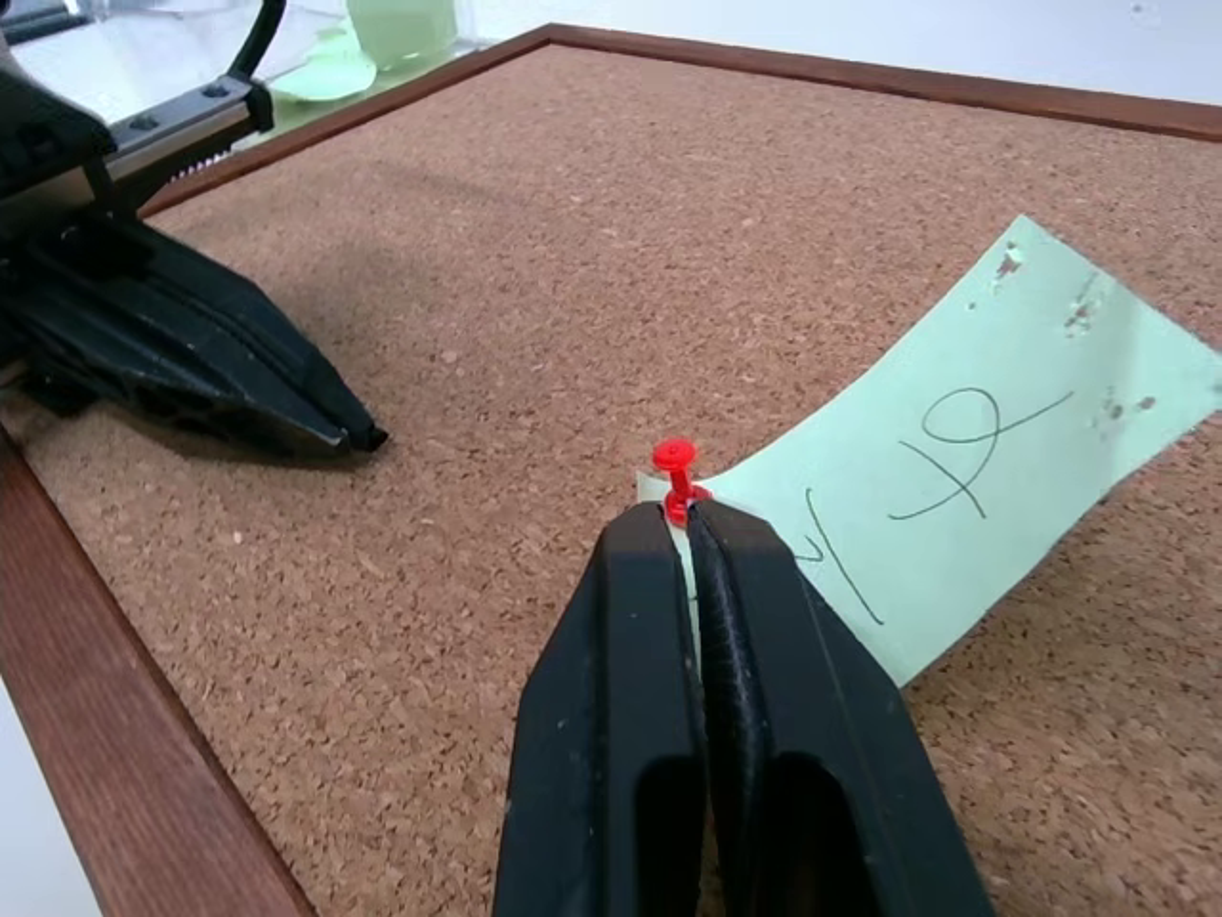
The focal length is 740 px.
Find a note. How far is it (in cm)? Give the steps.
Position in the image: (919, 495)
Opposite edges: (895, 346), (1062, 534)
Span in the image = √((1062 − 895)² + (534 − 346)²) = 251 px
Physical span ≈ 3.5 cm
Distance = focal length × physical span / span in the image = 740 × 3.5 / 251 = 10.3 cm
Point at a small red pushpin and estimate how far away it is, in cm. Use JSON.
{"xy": [676, 453], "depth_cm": 11.7}
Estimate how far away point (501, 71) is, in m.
0.312
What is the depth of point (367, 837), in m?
0.093
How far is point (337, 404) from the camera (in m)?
0.141
